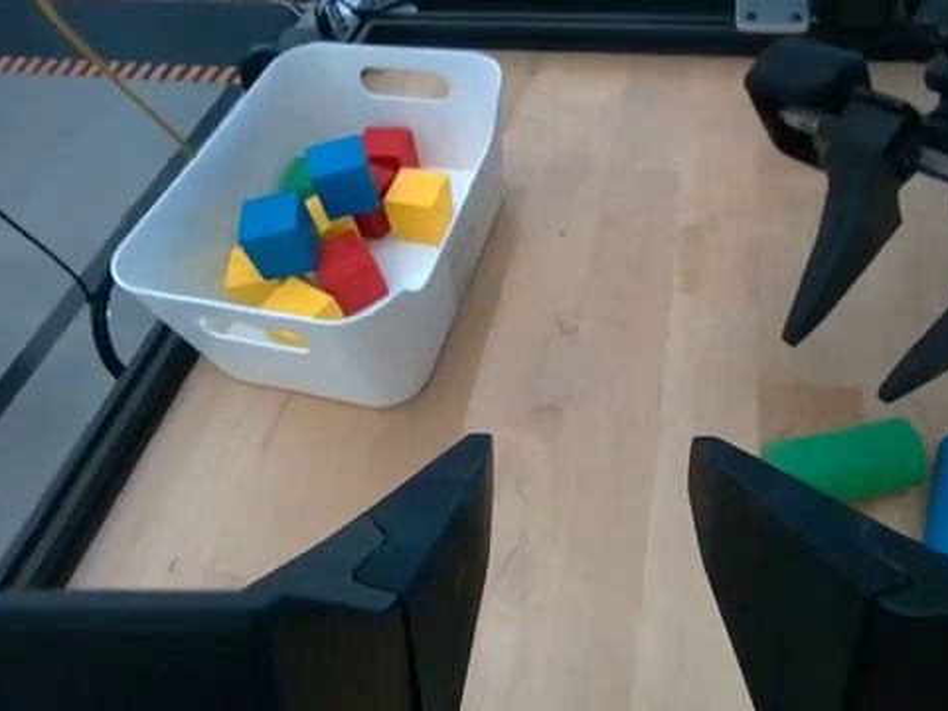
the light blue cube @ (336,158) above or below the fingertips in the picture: above
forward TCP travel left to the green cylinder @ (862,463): 134 millimeters
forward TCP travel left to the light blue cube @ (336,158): 256 millimeters
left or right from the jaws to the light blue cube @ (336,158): left
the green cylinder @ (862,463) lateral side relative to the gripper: right
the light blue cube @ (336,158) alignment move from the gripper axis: 116 millimeters left / 41 millimeters up
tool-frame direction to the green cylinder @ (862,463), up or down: down
